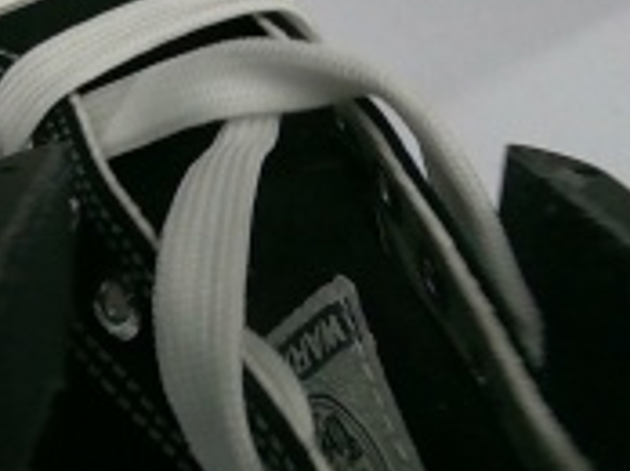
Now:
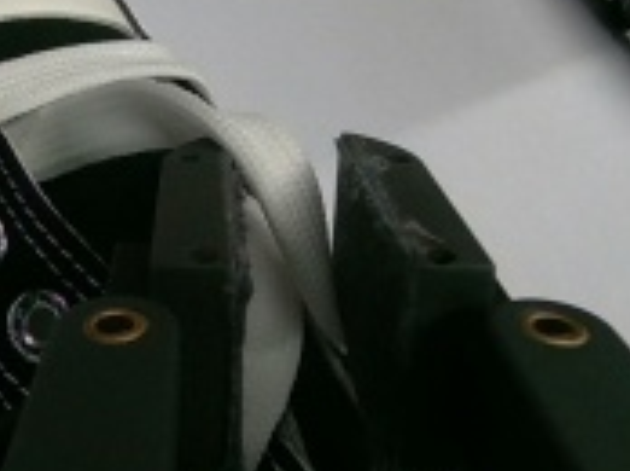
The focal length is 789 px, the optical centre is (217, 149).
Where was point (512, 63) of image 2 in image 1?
out of view
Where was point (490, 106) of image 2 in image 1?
out of view
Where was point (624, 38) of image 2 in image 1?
out of view
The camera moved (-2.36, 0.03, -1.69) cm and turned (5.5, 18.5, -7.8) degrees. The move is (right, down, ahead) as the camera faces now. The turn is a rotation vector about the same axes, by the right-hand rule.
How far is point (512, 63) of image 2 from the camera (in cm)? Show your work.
In image 1: out of view, so can't triangulate
Depth by eye ≈ 31.5 cm
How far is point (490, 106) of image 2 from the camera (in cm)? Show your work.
In image 1: out of view, so can't triangulate
Depth by eye ≈ 28.8 cm
